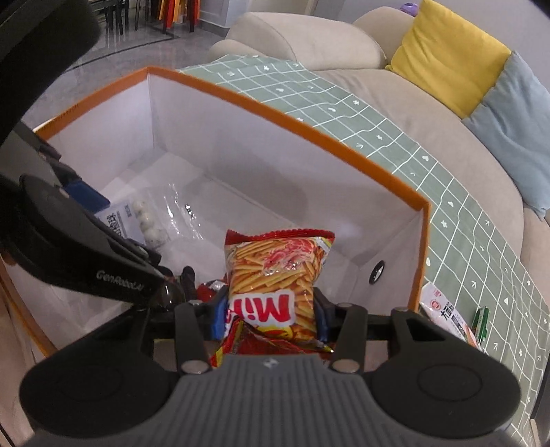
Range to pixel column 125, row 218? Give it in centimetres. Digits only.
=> 18
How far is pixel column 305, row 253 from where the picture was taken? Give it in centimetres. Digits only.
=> 13
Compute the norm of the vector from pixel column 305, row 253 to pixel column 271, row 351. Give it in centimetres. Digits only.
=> 5
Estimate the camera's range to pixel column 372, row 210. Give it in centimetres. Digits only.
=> 20
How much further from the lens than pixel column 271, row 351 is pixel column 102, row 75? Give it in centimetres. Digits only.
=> 101
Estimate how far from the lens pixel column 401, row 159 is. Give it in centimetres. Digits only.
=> 40
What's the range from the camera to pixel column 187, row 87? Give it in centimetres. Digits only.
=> 20
